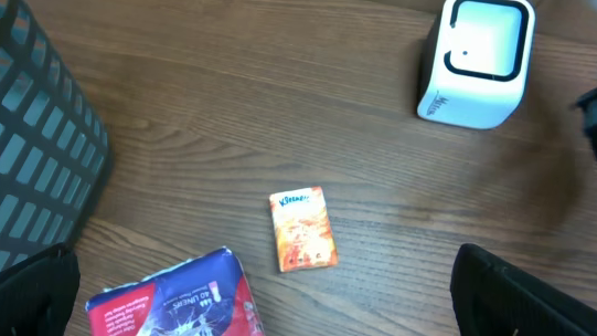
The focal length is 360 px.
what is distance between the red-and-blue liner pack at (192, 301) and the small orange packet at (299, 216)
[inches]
~4.8 in.

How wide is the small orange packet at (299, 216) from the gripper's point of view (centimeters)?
~5.1 cm.

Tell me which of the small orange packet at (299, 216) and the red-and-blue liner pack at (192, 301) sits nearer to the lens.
The red-and-blue liner pack.

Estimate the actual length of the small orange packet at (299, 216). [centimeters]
~7.2 cm.

